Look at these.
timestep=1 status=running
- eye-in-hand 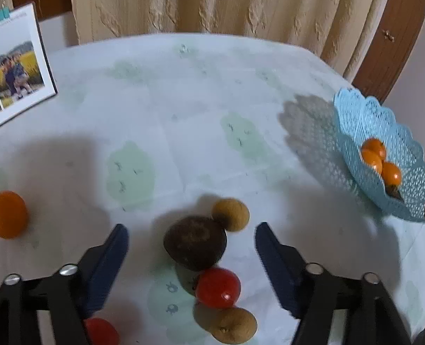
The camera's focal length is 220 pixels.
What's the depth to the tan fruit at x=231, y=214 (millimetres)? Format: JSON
{"estimate_mm": 148}
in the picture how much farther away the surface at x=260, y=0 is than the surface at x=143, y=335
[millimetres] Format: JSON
{"estimate_mm": 355}
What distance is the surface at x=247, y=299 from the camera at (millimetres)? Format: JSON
{"estimate_mm": 132}
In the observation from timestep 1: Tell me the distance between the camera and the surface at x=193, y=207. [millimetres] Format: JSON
{"estimate_mm": 168}
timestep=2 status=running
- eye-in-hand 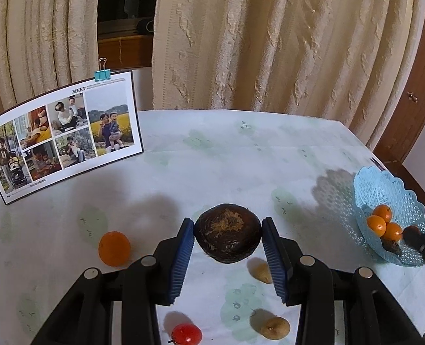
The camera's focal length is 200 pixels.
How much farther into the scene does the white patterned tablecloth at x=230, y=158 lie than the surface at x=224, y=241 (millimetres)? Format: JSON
{"estimate_mm": 240}
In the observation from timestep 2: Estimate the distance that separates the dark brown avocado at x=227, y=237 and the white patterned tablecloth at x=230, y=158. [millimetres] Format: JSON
{"estimate_mm": 247}
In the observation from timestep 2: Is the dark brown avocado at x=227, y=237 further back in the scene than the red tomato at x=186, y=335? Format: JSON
{"estimate": false}
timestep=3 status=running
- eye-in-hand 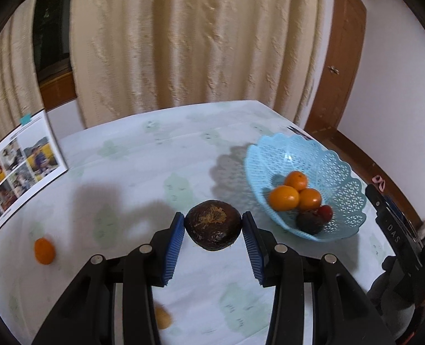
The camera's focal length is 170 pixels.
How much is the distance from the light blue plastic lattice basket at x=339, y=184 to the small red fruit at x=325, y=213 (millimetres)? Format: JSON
{"estimate_mm": 95}
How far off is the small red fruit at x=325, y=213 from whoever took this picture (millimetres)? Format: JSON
{"estimate_mm": 199}
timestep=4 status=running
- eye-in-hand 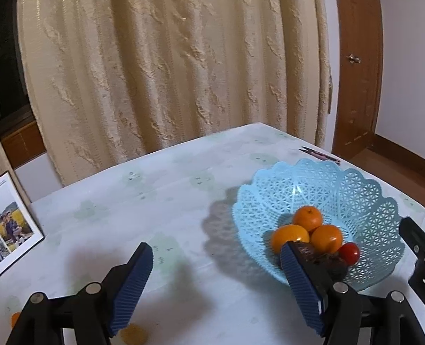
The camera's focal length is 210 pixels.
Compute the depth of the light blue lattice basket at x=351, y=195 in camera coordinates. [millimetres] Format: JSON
{"estimate_mm": 264}
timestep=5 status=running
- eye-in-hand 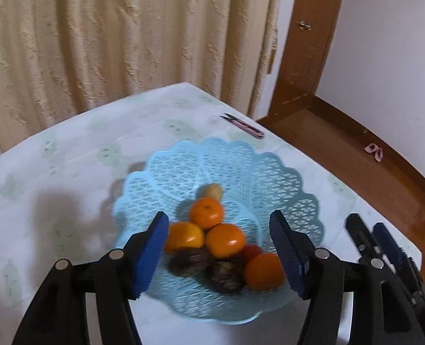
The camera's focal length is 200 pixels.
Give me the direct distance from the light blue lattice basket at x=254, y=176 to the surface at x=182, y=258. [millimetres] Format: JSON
{"estimate_mm": 146}
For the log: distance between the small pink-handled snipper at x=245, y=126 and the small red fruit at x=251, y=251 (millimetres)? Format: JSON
{"estimate_mm": 260}
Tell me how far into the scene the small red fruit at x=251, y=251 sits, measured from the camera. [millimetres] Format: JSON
{"estimate_mm": 187}
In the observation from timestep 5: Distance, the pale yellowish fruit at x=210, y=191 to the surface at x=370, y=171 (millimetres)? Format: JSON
{"estimate_mm": 1998}
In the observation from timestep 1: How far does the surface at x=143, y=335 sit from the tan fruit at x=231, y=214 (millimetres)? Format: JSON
{"estimate_mm": 104}
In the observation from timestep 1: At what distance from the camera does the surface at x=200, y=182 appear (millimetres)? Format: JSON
{"estimate_mm": 183}
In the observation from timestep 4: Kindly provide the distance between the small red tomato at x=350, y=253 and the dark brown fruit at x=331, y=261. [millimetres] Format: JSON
{"estimate_mm": 32}
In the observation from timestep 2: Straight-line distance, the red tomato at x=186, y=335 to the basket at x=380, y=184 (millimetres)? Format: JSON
{"estimate_mm": 409}
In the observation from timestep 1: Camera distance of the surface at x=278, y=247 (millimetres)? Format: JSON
{"estimate_mm": 89}
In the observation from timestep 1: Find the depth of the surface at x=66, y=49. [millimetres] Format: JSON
{"estimate_mm": 250}
